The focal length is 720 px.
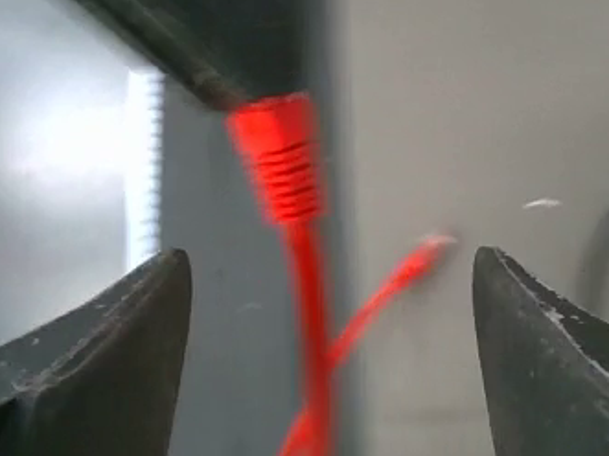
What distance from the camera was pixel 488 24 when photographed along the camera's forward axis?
43.8 cm

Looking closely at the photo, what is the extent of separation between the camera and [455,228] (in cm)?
42.8

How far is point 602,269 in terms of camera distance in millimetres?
383

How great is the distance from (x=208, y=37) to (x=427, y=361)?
339mm

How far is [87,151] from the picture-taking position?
579mm

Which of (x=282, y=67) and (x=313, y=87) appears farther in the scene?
(x=313, y=87)

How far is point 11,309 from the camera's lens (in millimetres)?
586

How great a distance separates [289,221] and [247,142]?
0.65 inches

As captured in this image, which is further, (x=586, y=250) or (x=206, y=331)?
(x=206, y=331)

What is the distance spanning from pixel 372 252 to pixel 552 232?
111mm

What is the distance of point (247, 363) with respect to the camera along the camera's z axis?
0.47 meters

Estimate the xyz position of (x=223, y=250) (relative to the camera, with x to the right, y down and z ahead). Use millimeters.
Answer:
(-54, 15, 498)

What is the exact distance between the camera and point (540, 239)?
15.84 inches

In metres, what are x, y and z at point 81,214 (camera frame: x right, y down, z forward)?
(-0.172, -0.011, 0.570)

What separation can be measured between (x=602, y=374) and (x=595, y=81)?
14.19 inches

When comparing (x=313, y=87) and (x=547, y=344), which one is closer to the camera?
(x=547, y=344)

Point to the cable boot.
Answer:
[278, 164]

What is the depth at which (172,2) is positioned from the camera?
0.360 ft
